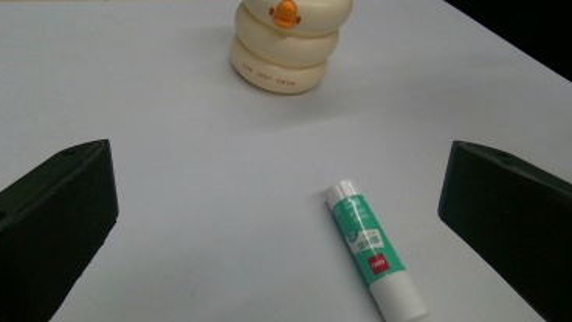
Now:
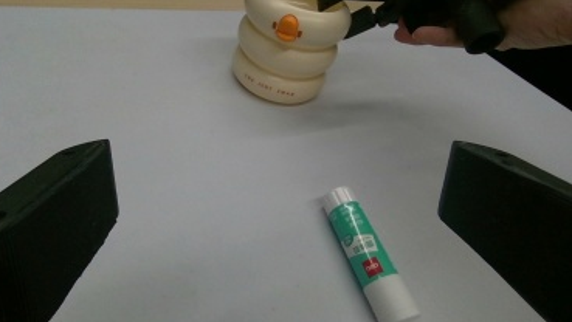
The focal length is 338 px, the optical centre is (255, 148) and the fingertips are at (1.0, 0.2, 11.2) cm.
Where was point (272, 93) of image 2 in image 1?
[271, 83]
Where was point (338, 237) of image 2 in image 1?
[342, 232]
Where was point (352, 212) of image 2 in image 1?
[356, 207]
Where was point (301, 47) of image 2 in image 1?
[300, 33]
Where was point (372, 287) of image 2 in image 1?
[379, 284]
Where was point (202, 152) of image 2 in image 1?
[200, 147]
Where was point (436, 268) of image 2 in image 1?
[445, 262]
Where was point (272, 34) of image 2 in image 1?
[269, 21]
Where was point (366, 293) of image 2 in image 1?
[372, 290]
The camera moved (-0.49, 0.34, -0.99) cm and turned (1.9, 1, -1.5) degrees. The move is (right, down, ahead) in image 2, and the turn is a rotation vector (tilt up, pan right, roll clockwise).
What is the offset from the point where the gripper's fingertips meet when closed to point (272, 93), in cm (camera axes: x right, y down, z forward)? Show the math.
Match in image 1: (271, 83)
Lens distortion: small
Without the rotation = (271, 83) rotated by (-1.9, -1, 1.5) degrees = (267, 95)
Parallax in x = 267 − 272 = -5 px, too small to triangulate
Estimated depth ≈ 33.6 cm
Right of the camera = (x − centre x) × depth ÷ focal length = (272 − 255) × 33.6 ÷ 338 = 1.7 cm
Down from the camera = (y − centre y) × depth ÷ focal length = (93 − 148) × 33.6 ÷ 338 = -5.5 cm
Offset = (right, down, depth) − fingertips = (1.7, -5.5, 33.6) − (1.0, 0.2, 11.2) = (0.7, -5.7, 22.4) cm
Between the fingers? no
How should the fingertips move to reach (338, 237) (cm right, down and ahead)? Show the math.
Match in image 1: (342, 232)
Lens distortion: small
Without the rotation = (342, 232) rotated by (-1.9, -1, 1.5) degrees = (334, 246)
Parallax in y = 246 − 237 = 9 px, too small to triangulate
Estimated depth ≈ 24.3 cm
Right of the camera = (x − centre x) × depth ÷ focal length = (338 − 255) × 24.3 ÷ 338 = 6.0 cm
Down from the camera = (y − centre y) × depth ÷ focal length = (237 − 148) × 24.3 ÷ 338 = 6.4 cm
Offset = (right, down, depth) − fingertips = (6.0, 6.4, 24.3) − (1.0, 0.2, 11.2) = (5.0, 6.2, 13.1) cm
Between the fingers? no
